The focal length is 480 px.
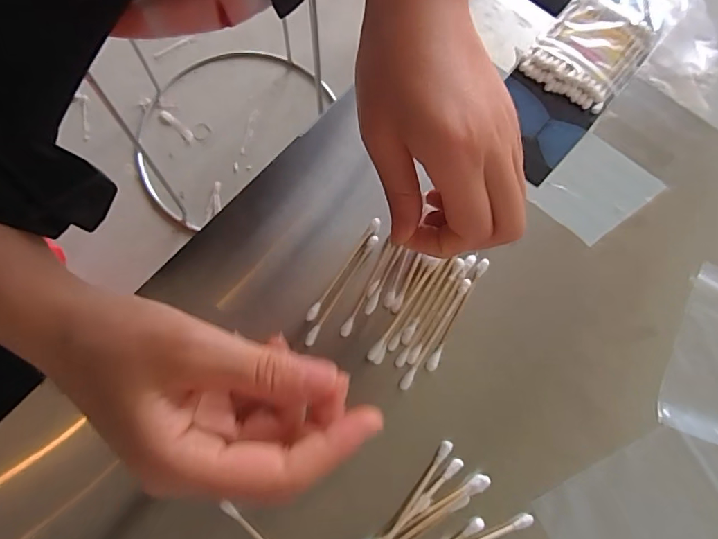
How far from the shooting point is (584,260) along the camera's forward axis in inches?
11.25

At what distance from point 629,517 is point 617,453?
31mm

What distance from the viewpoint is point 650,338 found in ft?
0.904

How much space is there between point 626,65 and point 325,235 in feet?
0.764

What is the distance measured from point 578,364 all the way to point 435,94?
168 mm

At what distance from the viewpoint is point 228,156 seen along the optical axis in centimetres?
79.7

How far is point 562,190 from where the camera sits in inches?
11.81

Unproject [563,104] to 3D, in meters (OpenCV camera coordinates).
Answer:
(0.134, -0.109, 0.319)

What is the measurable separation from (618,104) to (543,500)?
0.250m

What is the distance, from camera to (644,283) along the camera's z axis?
284 millimetres

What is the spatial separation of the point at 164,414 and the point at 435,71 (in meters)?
0.179

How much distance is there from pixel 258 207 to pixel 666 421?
0.838 ft

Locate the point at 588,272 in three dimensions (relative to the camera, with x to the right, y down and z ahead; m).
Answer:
(0.134, 0.002, 0.284)

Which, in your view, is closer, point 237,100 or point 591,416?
point 591,416

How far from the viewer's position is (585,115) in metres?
0.318

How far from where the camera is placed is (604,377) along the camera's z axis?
0.266m

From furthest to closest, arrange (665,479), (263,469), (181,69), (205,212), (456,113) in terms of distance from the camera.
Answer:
(181,69) → (205,212) → (665,479) → (456,113) → (263,469)

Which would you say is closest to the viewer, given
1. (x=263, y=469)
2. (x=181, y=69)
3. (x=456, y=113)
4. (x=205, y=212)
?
(x=263, y=469)

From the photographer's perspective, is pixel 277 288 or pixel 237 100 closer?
pixel 277 288

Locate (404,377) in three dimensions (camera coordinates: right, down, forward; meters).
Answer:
(0.024, 0.059, 0.260)

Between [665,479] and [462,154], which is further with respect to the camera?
[665,479]

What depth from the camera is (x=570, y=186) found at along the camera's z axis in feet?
0.987

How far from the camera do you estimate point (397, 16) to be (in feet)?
0.708
